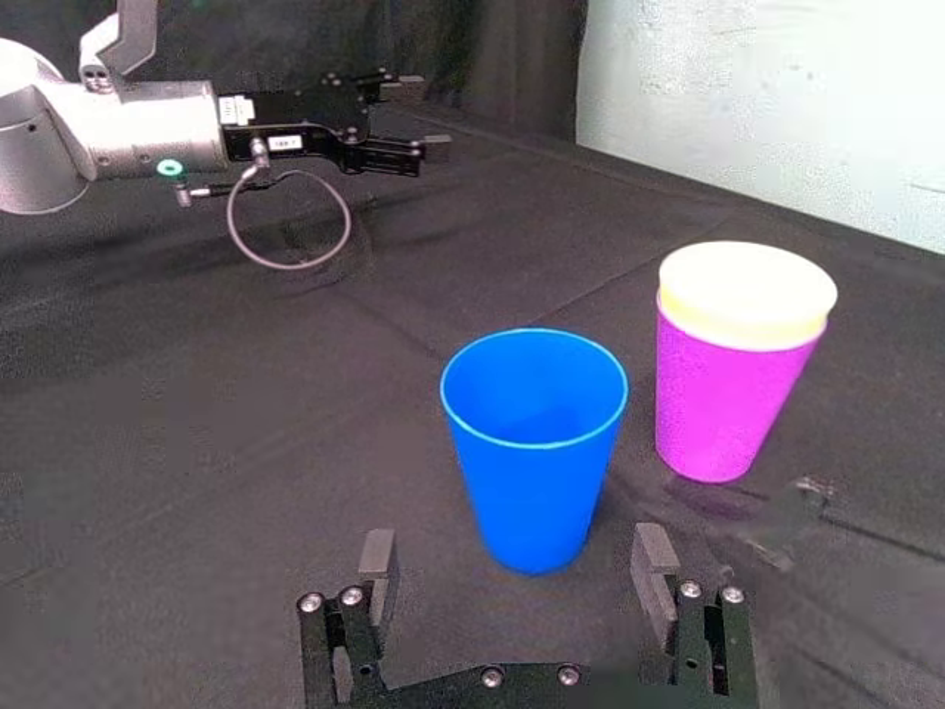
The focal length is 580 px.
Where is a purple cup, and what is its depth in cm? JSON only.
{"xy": [719, 395], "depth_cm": 22.4}
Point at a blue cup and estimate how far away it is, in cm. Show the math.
Pixel: (533, 398)
Opposite edges: (487, 546), (552, 330)
Size in pixels = √((552 - 487)² + (546 - 330)²) = 226 px
Actual size ≈ 8.9 cm
Depth = focal length × actual size / size in pixels = 580 × 8.9 / 226 = 22.8 cm
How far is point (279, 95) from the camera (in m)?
0.394
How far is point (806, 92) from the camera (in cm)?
68.6
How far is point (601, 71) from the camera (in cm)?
91.6
